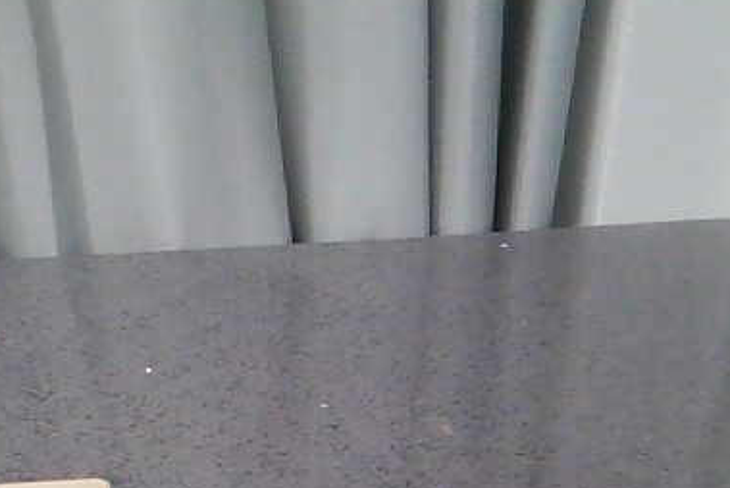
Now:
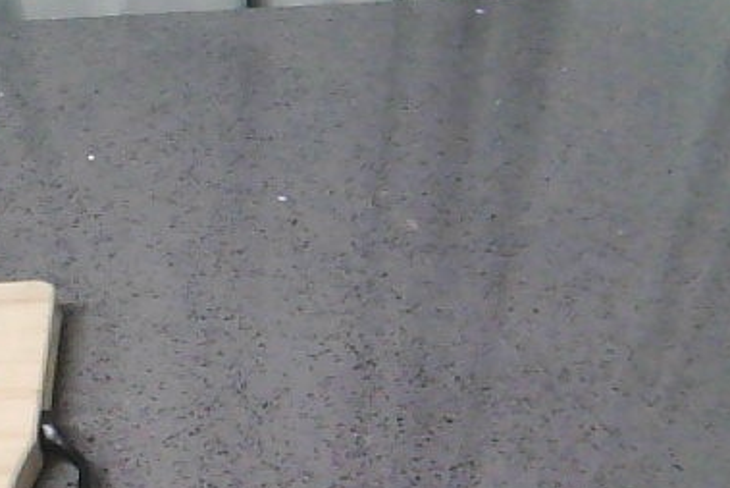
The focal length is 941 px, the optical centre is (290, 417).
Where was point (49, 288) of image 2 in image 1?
[105, 485]
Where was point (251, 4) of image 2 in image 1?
[296, 240]
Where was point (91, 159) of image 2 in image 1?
[148, 371]
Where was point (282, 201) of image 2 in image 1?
[324, 408]
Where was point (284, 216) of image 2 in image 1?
[326, 422]
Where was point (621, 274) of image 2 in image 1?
[651, 478]
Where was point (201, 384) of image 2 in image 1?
out of view
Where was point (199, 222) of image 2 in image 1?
[246, 427]
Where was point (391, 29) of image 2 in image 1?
[424, 261]
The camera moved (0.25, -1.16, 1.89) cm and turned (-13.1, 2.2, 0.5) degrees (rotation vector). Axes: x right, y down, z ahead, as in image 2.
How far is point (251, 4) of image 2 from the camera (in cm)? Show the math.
Same point in image 1: (296, 240)
Lens distortion: small
Corrected for the turn = (296, 240) rotated by (13.1, -2.2, -0.5) degrees = (256, 3)
Disparity in x = 256 - 251 = 5 px, too small to triangulate
Depth by eye ~ 70.3 cm
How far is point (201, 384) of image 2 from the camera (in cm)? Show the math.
Same point in image 1: out of view, so can't triangulate
Depth by eye ~ 41.7 cm
